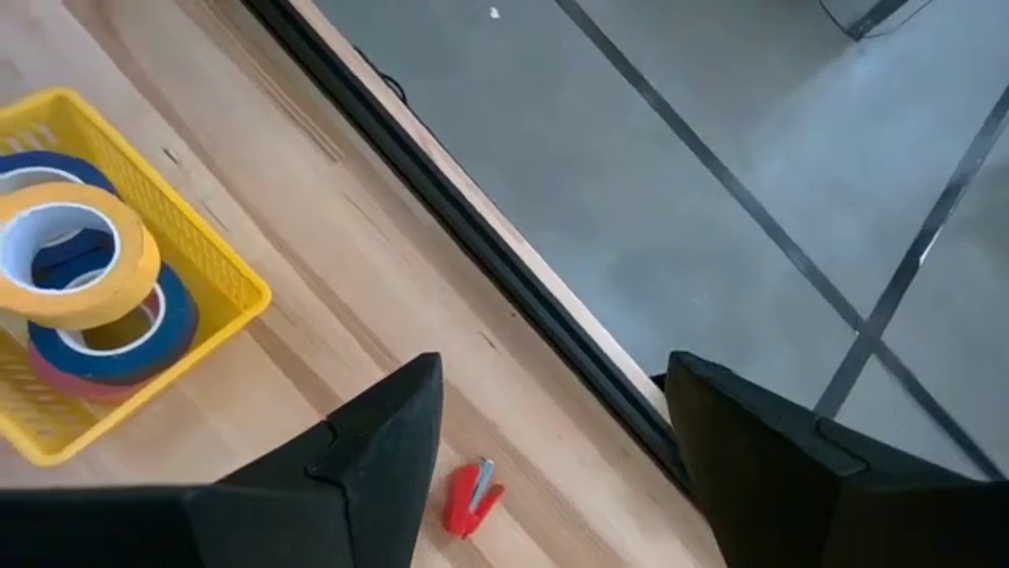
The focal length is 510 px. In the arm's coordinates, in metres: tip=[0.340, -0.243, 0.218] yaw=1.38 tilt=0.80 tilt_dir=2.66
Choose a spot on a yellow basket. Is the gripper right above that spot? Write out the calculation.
Yellow basket: at (51, 423)
Where the gripper would land: (423, 454)
Error right in the picture ≈ -0.171 m
Error up in the picture ≈ 0.005 m
Picture right, in the arm's axes = (cos(yaw), sin(yaw)) = (cos(1.38), sin(1.38)) = (0.190, 0.982)
Picture up, in the arm's axes = (-sin(yaw), cos(yaw)) = (-0.982, 0.190)
Move = error right × picture right + error up × picture up = -0.171 × (0.190, 0.982) + 0.005 × (-0.982, 0.190) = (-0.037, -0.167) m
New position = tip + move = (0.340, -0.243) + (-0.037, -0.167) = (0.303, -0.410) m
Length of the move = √((-0.037)² + (-0.167)²) = 0.171 m
Lined up (within 0.02 m)? 0.171 ≥ 0.02, so no
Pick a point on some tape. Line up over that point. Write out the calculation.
Tape: at (48, 210)
Where the gripper would land: (423, 454)
Error right in the picture ≈ -0.181 m
Error up in the picture ≈ 0.088 m
Picture right, in the arm's axes = (cos(yaw), sin(yaw)) = (cos(1.38), sin(1.38)) = (0.190, 0.982)
Picture up, in the arm's axes = (-sin(yaw), cos(yaw)) = (-0.982, 0.190)
Move = error right × picture right + error up × picture up = -0.181 × (0.190, 0.982) + 0.088 × (-0.982, 0.190) = (-0.121, -0.161) m
New position = tip + move = (0.340, -0.243) + (-0.121, -0.161) = (0.219, -0.404) m
Length of the move = √((-0.121)² + (-0.161)²) = 0.201 m
Lined up before moving (within 0.02 m)? 0.201 ≥ 0.02, so no
